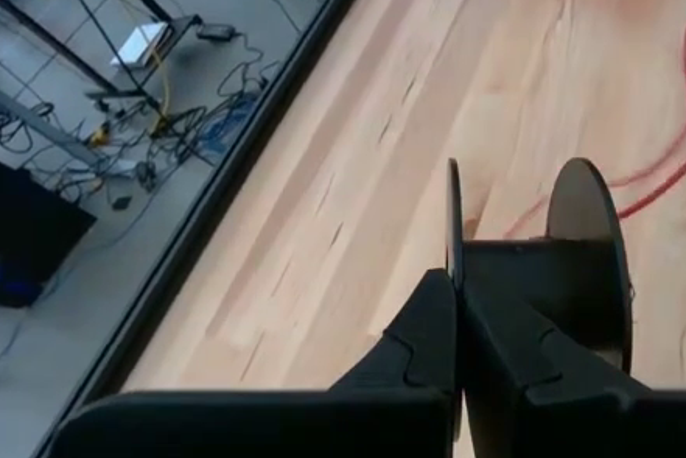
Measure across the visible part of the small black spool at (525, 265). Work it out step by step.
True span ≈ 3.8 cm
Edges: (447, 265), (626, 265)
Apparent span = 626 − 447 = 179 px
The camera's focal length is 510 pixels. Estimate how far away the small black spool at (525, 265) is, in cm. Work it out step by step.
Distance = focal length × true span / apparent span = 510 × 3.8 / 179 = 10.8 cm
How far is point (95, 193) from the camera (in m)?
2.300
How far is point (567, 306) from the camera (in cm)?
11.3
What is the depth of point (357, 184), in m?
0.360
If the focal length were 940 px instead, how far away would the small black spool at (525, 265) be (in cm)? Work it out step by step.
Distance = focal length × true span / apparent span = 940 × 3.8 / 179 = 20.0 cm
